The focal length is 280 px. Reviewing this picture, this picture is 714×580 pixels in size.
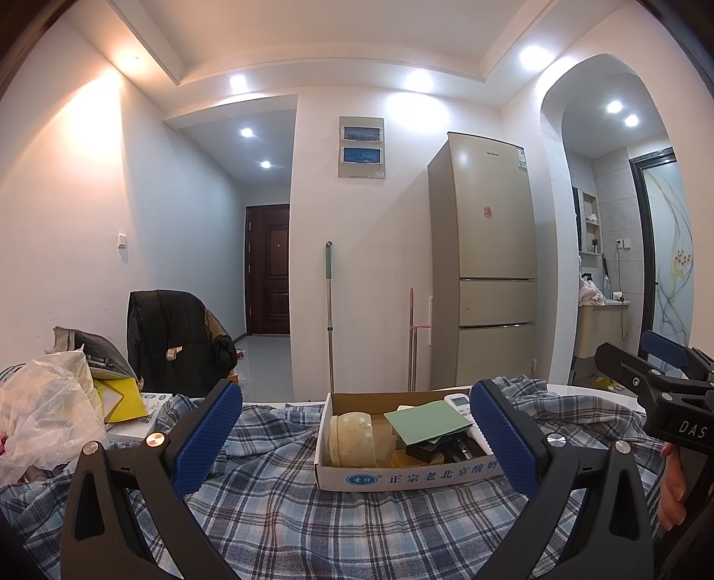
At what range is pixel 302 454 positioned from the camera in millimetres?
312

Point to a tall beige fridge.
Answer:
[491, 263]

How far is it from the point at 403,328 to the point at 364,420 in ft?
5.050

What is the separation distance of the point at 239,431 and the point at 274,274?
4165mm

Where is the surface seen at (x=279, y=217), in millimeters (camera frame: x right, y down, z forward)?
(-1258, -1365, 4201)

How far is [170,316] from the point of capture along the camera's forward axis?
121.0cm

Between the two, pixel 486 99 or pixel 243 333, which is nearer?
pixel 486 99

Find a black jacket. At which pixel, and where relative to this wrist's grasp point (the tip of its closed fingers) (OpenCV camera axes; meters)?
[179,341], offset (-0.932, 0.179, 1.080)

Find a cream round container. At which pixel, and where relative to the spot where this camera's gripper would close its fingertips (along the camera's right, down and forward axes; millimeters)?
(353,440), offset (-3, 106, 123)

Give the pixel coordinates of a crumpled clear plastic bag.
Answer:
(45,415)

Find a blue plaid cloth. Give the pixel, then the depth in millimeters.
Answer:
(286, 513), 198 millimeters

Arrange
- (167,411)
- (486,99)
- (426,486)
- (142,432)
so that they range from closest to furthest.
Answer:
(426,486) → (142,432) → (167,411) → (486,99)

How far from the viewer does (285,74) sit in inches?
56.60

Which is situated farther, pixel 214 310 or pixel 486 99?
pixel 214 310

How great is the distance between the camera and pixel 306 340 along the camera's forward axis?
1762 mm

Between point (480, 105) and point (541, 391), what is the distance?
2.345 meters

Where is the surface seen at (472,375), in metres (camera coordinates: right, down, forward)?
(0.626, 0.403, 1.351)

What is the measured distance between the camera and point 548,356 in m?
1.471

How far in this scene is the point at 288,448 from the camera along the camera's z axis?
312 mm

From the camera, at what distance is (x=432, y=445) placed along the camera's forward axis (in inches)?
10.74

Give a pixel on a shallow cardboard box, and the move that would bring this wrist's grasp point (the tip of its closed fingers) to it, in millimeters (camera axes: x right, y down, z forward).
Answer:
(408,475), offset (54, 144, 105)

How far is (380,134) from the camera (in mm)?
1681

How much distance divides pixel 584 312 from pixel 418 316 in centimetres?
124.8
